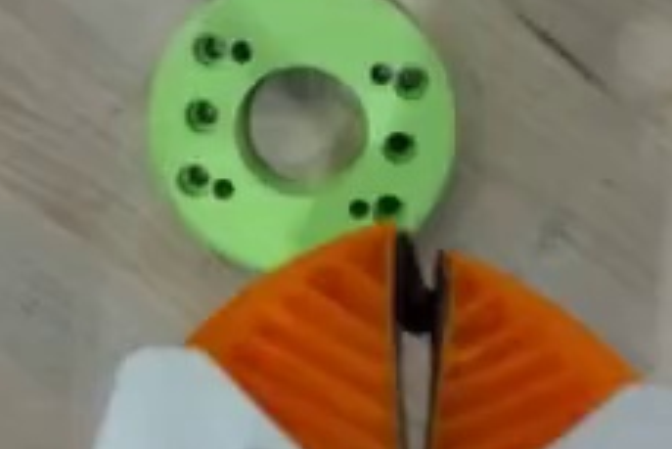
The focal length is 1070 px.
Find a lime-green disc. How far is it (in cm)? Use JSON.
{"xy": [297, 22], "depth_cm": 30.5}
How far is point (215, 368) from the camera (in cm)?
15.8
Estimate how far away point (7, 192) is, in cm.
33.3
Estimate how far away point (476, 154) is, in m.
0.334
